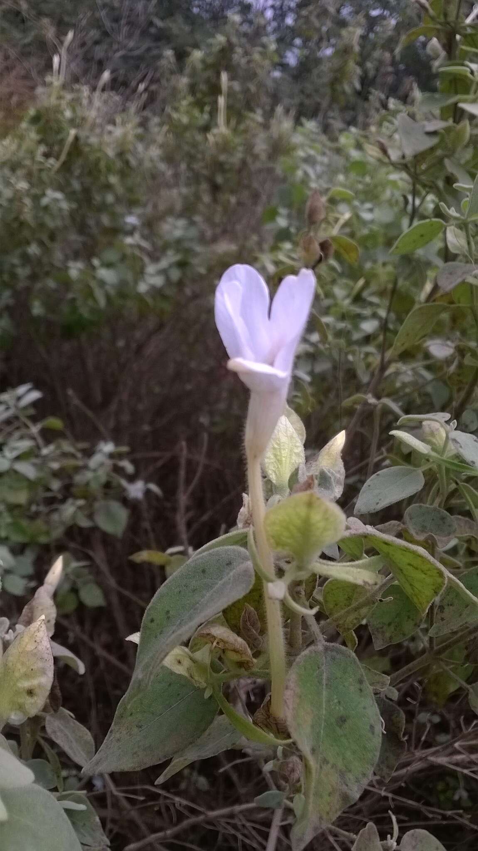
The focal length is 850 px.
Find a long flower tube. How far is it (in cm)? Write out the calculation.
Position in the image: (269, 390)
Edge pixels: (252, 267), (276, 716)
Span in pixels = √((276 - 252)² + (716 - 267)²) = 450 px
True span ≈ 8.8 cm
Depth = focal length × true span / span in pixels = 850 × 8.8 / 450 = 16.6 cm
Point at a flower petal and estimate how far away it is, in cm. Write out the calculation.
Position in the image: (250, 307)
Edge pixels: (238, 263), (264, 360)
Span in pixels = √((264 - 238)² + (360 - 263)²) = 100 px
True span ≈ 2.0 cm
Depth = focal length × true span / span in pixels = 850 × 2.0 / 100 = 17.0 cm
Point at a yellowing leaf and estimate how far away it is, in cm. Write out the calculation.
Position in the image: (283, 454)
Edge pixels: (278, 491), (287, 417)
Span in pixels = √((287 - 278)² + (491 - 417)²) = 75 px
True span ≈ 1.8 cm
Depth = focal length × true span / span in pixels = 850 × 1.8 / 75 = 20.4 cm
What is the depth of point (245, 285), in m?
0.170
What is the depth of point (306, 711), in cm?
16.9
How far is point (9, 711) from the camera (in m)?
0.207
